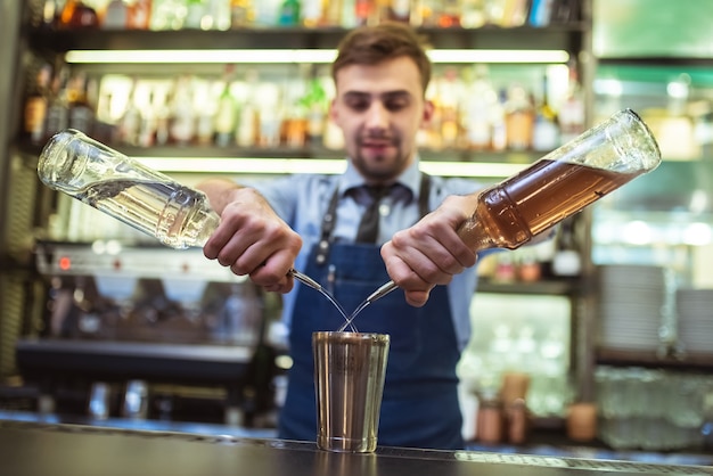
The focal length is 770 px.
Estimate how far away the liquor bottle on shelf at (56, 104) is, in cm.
288.5
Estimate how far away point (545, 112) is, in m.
2.615
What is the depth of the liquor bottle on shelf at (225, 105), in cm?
286.7
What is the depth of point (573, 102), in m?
2.590
